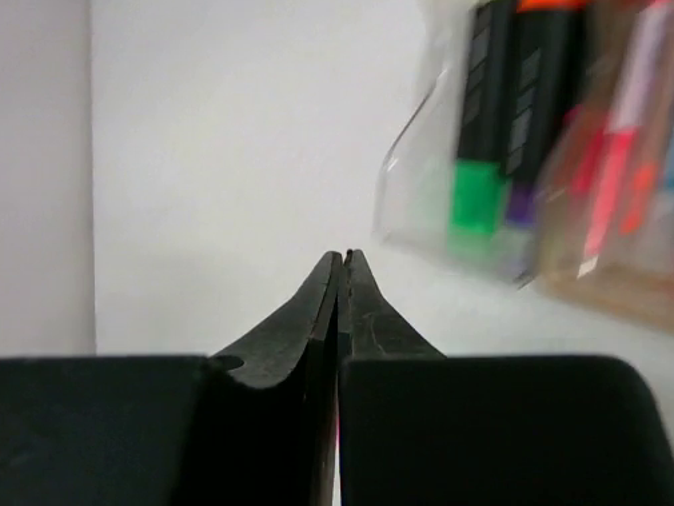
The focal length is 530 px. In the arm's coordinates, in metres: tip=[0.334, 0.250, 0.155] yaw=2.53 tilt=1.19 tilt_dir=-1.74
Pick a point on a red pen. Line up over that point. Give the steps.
Red pen: pixel (650, 26)
Where the gripper would land: (564, 256)
Error right in the image ≈ 0.052 m
Error up in the image ≈ 0.082 m
Image right, in the arm's axes = (cos(yaw), sin(yaw)) = (cos(2.53), sin(2.53)) = (-0.819, 0.574)
Image up, in the arm's axes = (-sin(yaw), cos(yaw)) = (-0.574, -0.819)
Move = error right × image right + error up × image up = 0.052 × (-0.819, 0.574) + 0.082 × (-0.574, -0.819) = (-0.090, -0.037) m
Goal = tip + move = (0.334, 0.250) + (-0.090, -0.037) = (0.244, 0.213) m
Distance to move = √((-0.090)² + (-0.037)²) = 0.097 m
Lined up before the move (within 0.02 m)? 0.097 ≥ 0.02, so no
